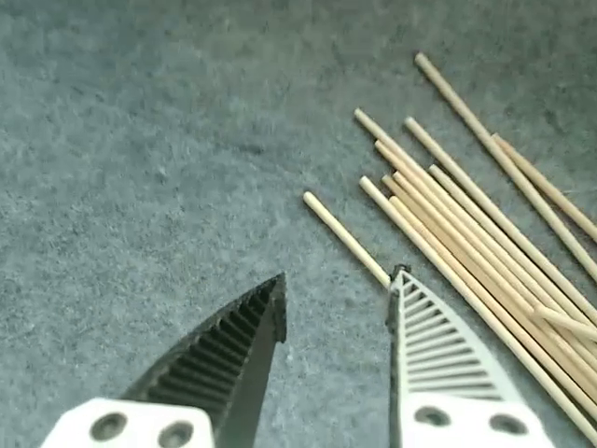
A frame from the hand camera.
<question>please estimate depth for pixel 288,369
Roughly is fine. Use a full sentence.</question>
<answer>Pixel 288,369 lies at roughly 0.22 meters from the camera.</answer>
<question>What's the range from the camera to pixel 95,133? Roughly is fine. Use a full sentence.</question>
<answer>In this image, the depth of pixel 95,133 is roughly 0.26 meters.</answer>
<question>I want to know how far pixel 424,273 is from the camera. Roughly is fine. Use a full sentence.</question>
<answer>The camera sees pixel 424,273 at a depth of 0.23 meters.</answer>
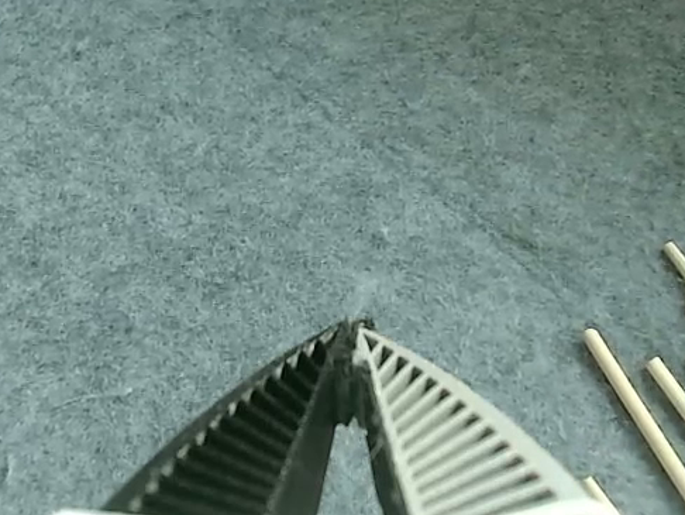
<question>please estimate depth for pixel 21,107
Roughly is fine. Use a full sentence.</question>
<answer>Pixel 21,107 lies at roughly 0.29 meters from the camera.</answer>
<question>What's the range from the camera to pixel 625,184? Roughly is fine. Use a full sentence.</question>
<answer>In this image, the depth of pixel 625,184 is roughly 0.26 meters.</answer>
<question>I want to know how far pixel 323,232 is from the camera. Roughly is fine. Use a full sentence.</question>
<answer>The camera sees pixel 323,232 at a depth of 0.26 meters.</answer>
